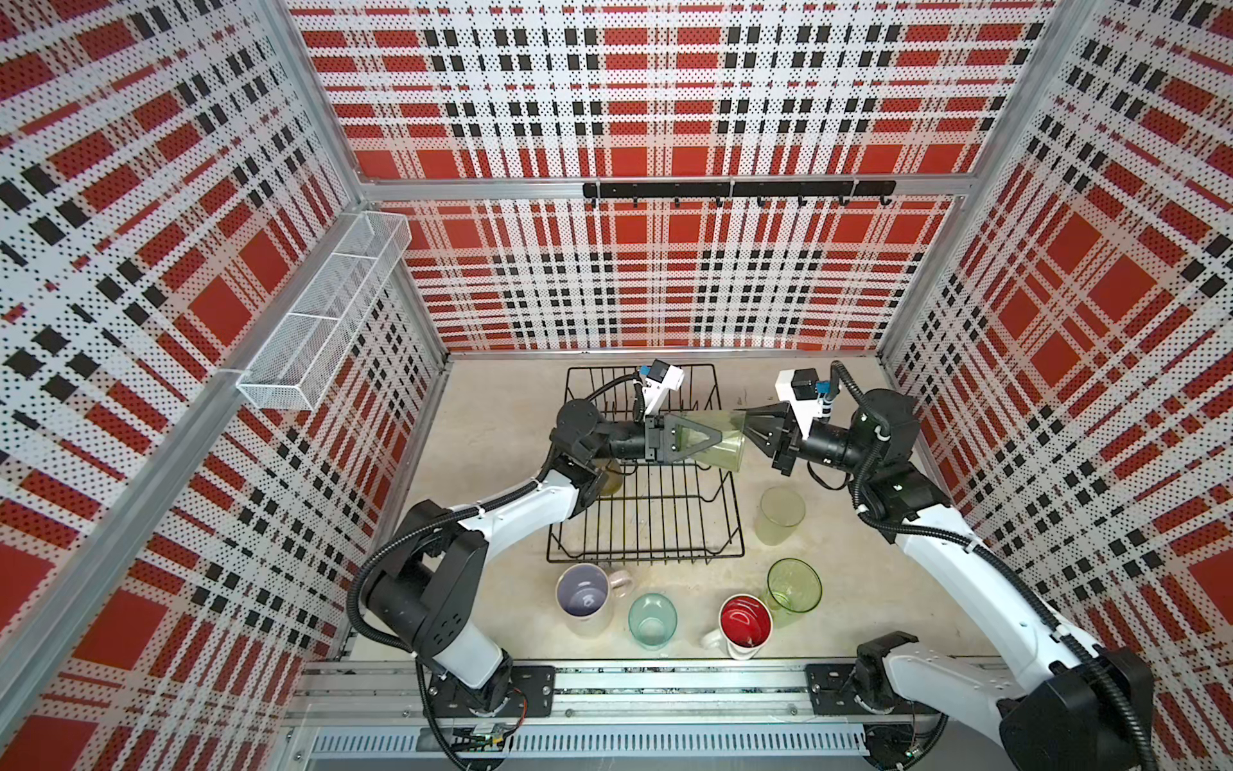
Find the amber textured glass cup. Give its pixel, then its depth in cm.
(612, 484), 94.1 cm
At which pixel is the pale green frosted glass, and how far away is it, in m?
(774, 523), 0.829 m
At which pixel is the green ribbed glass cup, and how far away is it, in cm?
(733, 425), 68.2 cm
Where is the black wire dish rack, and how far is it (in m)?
(686, 510), 0.929 m
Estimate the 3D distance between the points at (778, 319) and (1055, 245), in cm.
56.2
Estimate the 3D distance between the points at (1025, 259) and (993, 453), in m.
0.356
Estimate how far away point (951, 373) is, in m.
1.020
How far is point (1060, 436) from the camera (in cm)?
75.4
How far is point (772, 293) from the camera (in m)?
1.163
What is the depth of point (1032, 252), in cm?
80.6
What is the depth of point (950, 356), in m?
1.025
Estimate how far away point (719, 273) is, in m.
1.113
